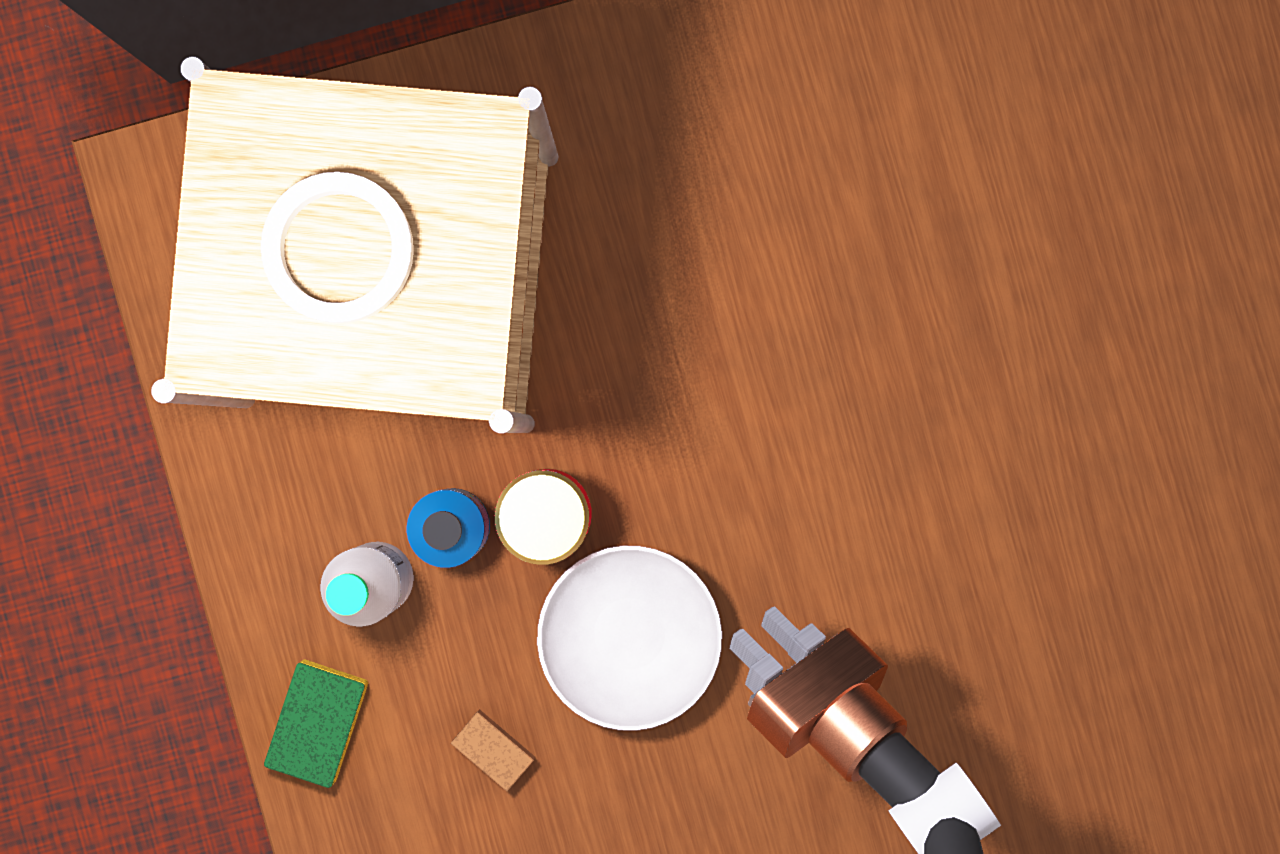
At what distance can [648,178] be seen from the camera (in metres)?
2.199

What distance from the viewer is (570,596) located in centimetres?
217.8

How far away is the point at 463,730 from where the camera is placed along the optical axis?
7.120 ft

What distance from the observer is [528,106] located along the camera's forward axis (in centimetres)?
181.9

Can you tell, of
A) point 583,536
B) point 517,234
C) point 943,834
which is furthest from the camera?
point 583,536

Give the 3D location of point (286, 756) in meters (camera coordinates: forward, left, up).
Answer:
(2.161, 0.286, -0.267)

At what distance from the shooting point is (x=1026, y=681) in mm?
2197

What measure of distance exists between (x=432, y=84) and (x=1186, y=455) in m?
0.692

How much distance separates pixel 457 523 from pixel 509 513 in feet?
0.141

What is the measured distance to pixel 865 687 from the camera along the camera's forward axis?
2021 millimetres

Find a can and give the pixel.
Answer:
[543, 516]

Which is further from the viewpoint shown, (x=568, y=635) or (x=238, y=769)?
(x=238, y=769)

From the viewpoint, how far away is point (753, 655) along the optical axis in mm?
2048

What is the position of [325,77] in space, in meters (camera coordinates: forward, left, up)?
(2.199, 0.259, 0.288)

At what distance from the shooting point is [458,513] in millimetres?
2092

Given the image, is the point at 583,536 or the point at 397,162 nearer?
the point at 397,162

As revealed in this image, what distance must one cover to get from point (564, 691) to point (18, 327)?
107.2cm

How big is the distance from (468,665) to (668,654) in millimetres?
165
